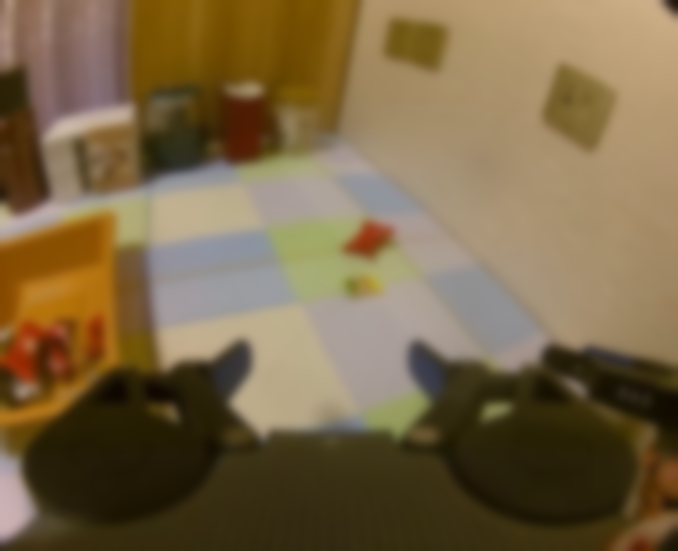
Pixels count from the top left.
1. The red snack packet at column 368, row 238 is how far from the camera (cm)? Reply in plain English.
The camera is separated from the red snack packet at column 368, row 238 by 42.5 cm.
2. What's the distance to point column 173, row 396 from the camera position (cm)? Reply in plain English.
In camera coordinates, point column 173, row 396 has a depth of 8.4 cm.
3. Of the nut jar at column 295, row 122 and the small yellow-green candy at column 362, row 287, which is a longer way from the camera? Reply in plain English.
Of the nut jar at column 295, row 122 and the small yellow-green candy at column 362, row 287, the one with the larger depth is the nut jar.
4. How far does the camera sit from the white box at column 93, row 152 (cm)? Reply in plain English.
The camera is separated from the white box at column 93, row 152 by 40.4 cm.
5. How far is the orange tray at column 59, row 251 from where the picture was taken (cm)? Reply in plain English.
From the lens, the orange tray at column 59, row 251 is about 30.2 cm away.
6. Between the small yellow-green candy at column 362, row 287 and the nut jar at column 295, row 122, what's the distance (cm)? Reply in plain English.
The straight-line distance between the small yellow-green candy at column 362, row 287 and the nut jar at column 295, row 122 is 40.4 cm.
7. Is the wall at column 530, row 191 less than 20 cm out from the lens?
No
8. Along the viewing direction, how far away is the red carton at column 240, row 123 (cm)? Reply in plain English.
The distance between the camera and the red carton at column 240, row 123 comes out to 53.5 cm.
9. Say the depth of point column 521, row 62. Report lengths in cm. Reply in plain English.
The distance from the camera to point column 521, row 62 is 30.3 cm.
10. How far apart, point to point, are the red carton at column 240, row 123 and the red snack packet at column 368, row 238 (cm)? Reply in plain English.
The red carton at column 240, row 123 and the red snack packet at column 368, row 238 sit about 33.7 cm from each other.
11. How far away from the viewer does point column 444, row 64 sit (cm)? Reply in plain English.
The depth of point column 444, row 64 is 42.7 cm.
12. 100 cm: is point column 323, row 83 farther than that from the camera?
No
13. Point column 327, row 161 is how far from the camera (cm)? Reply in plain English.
The depth of point column 327, row 161 is 65.0 cm.
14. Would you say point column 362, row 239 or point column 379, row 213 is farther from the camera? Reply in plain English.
In this photo, of point column 362, row 239 and point column 379, row 213, the more distant one is point column 379, row 213.
